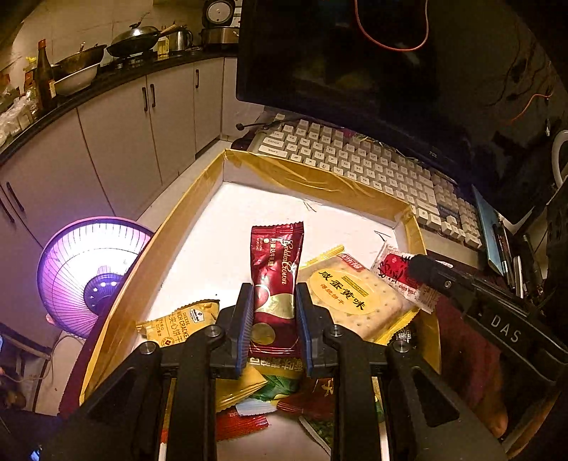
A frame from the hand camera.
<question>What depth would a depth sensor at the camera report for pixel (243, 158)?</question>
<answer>~8.8 inches</answer>
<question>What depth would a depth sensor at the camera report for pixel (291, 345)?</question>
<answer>~4.2 inches</answer>
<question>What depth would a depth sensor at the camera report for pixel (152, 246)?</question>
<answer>~5.5 inches</answer>
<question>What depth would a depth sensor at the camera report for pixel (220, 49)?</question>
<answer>~42.9 inches</answer>
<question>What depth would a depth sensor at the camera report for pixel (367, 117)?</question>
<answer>~11.5 inches</answer>
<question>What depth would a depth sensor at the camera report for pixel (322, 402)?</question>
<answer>~3.8 inches</answer>
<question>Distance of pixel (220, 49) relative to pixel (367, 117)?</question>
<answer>~57.1 inches</answer>
